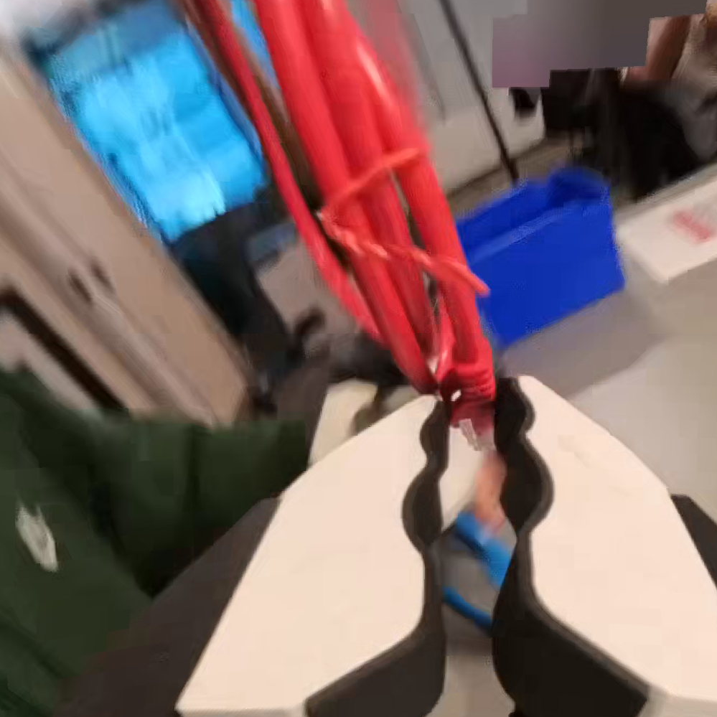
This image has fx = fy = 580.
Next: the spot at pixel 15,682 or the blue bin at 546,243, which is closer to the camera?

the spot at pixel 15,682

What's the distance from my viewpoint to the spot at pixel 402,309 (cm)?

The camera is 12.0 cm from the spot at pixel 402,309.

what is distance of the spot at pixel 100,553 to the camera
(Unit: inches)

Close to 16.2 in.

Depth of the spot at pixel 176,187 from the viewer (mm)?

The spot at pixel 176,187 sits about 4860 mm away.

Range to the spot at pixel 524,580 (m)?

0.072 m or so.

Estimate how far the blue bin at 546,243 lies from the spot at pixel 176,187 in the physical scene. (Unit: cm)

The distance is about 466.3 cm.

